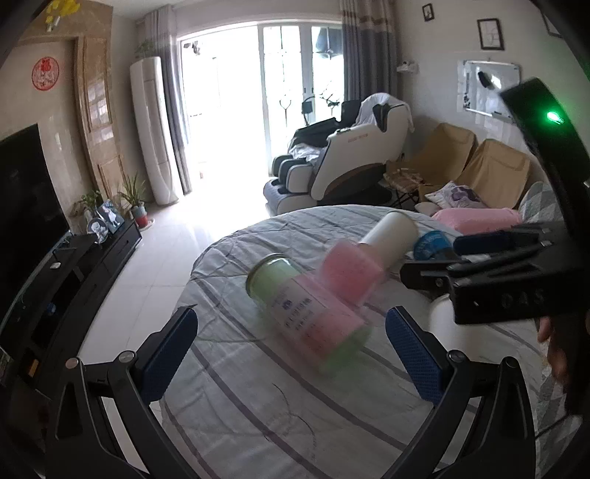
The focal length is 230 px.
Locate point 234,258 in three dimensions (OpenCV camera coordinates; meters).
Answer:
(-0.087, 0.025, 0.347)

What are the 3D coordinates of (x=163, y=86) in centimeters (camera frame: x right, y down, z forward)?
(-139.2, -171.9, 175.6)

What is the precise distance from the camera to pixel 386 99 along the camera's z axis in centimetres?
162.9

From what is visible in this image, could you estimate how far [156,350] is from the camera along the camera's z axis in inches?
2.70

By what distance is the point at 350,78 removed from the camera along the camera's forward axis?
1.960 meters

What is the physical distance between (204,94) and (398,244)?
3081mm

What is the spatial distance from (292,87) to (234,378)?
2.910 meters

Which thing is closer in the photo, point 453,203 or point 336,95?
point 453,203

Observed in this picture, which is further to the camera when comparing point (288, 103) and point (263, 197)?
point (288, 103)

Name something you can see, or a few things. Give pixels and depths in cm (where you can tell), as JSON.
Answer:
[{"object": "green-lidded jar", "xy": [310, 317], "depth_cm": 19.0}, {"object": "TV stand", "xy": [74, 280]}]

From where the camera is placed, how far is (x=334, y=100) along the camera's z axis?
2.224 metres

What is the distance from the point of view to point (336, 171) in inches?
64.77

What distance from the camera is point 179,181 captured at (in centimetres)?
237.8

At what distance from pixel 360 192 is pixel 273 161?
2.743 ft

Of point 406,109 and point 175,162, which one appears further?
point 175,162

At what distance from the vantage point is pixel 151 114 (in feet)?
5.817

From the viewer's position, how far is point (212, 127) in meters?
2.600

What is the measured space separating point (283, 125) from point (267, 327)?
109.25 inches
